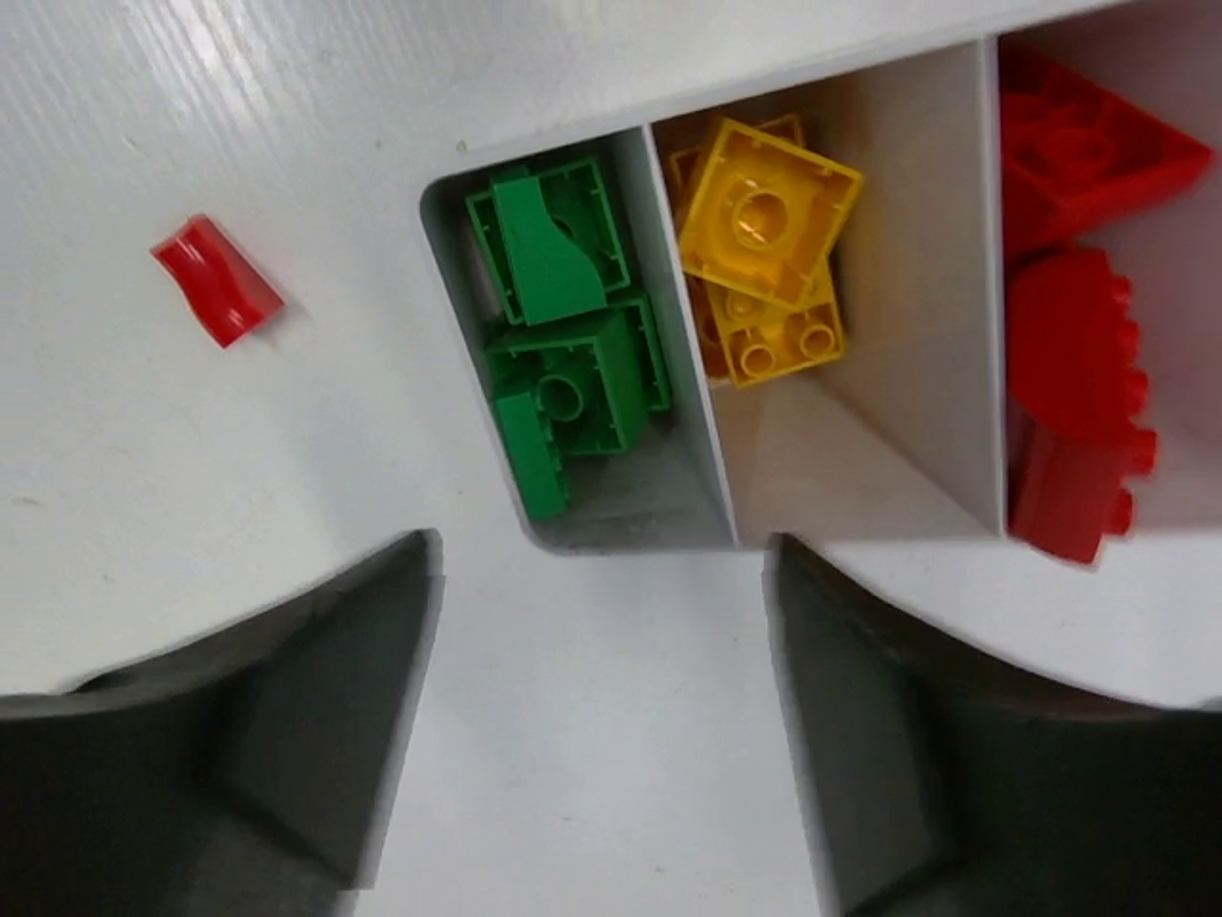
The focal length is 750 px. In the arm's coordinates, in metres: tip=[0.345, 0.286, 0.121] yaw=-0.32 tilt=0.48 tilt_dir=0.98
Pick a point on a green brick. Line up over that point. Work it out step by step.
Green brick: pixel (583, 367)
Where the gripper would land: (581, 449)
Gap right in the image ≈ 0.001 m
Gap up in the image ≈ 0.022 m
Image right, in the arm's axes = (cos(yaw), sin(yaw)) = (cos(-0.32), sin(-0.32)) = (0.949, -0.315)
Image up, in the arm's axes = (-sin(yaw), cos(yaw)) = (0.315, 0.949)
Move = gap right × image right + gap up × image up = 0.001 × (0.949, -0.315) + 0.022 × (0.315, 0.949) = (0.008, 0.021) m
Target = tip + move = (0.345, 0.286) + (0.008, 0.021) = (0.353, 0.307) m
Length of the move = √(0.008² + 0.021²) = 0.022 m
Already lined up (within 0.02 m)? 0.022 ≥ 0.02, so no
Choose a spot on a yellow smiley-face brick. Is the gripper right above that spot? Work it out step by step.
Yellow smiley-face brick: pixel (766, 205)
Where the gripper would land: (581, 449)
Gap right in the image ≈ 0.041 m
Gap up in the image ≈ 0.062 m
Image right, in the arm's axes = (cos(yaw), sin(yaw)) = (cos(-0.32), sin(-0.32)) = (0.949, -0.315)
Image up, in the arm's axes = (-sin(yaw), cos(yaw)) = (0.315, 0.949)
Move = gap right × image right + gap up × image up = 0.041 × (0.949, -0.315) + 0.062 × (0.315, 0.949) = (0.058, 0.046) m
Target = tip + move = (0.345, 0.286) + (0.058, 0.046) = (0.403, 0.332) m
Length of the move = √(0.058² + 0.046²) = 0.074 m
Lined up (within 0.02 m)? 0.074 ≥ 0.02, so no
